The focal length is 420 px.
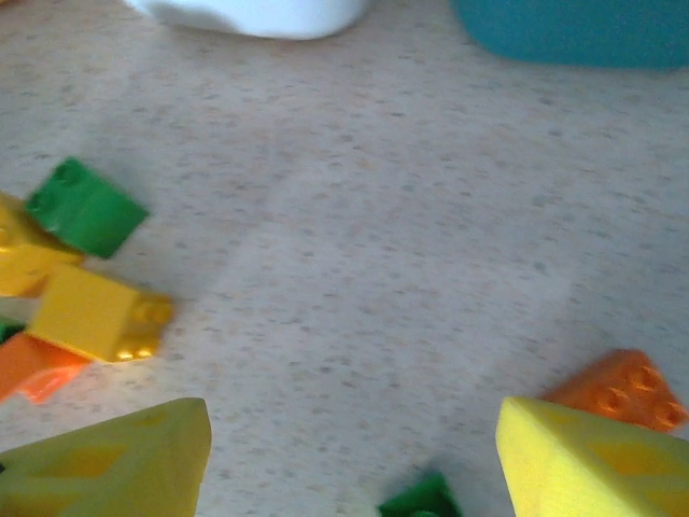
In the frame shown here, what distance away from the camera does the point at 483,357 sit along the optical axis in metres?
0.192

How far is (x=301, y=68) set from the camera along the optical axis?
219mm

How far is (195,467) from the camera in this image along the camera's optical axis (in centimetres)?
8.6

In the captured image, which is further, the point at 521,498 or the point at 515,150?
the point at 515,150

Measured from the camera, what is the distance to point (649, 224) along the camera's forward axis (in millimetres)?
198

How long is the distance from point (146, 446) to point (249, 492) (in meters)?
0.140

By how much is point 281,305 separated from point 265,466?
0.239ft

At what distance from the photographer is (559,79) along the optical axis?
8.32 inches

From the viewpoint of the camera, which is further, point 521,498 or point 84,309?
point 84,309

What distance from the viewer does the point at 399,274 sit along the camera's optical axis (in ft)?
0.655

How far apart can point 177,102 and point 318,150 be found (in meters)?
0.080

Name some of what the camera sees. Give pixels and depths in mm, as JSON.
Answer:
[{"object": "red-orange brick", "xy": [624, 388], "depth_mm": 167}, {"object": "green brick", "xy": [422, 498], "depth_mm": 173}]

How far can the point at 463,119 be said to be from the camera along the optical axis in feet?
0.690

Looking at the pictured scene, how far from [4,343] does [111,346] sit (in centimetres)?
6.4

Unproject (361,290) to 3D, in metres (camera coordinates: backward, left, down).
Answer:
(-0.199, -0.007, 0.013)

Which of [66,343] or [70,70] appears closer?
[66,343]

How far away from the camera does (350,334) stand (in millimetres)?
196

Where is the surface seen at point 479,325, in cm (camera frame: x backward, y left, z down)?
(-19.4, -6.2, 2.9)
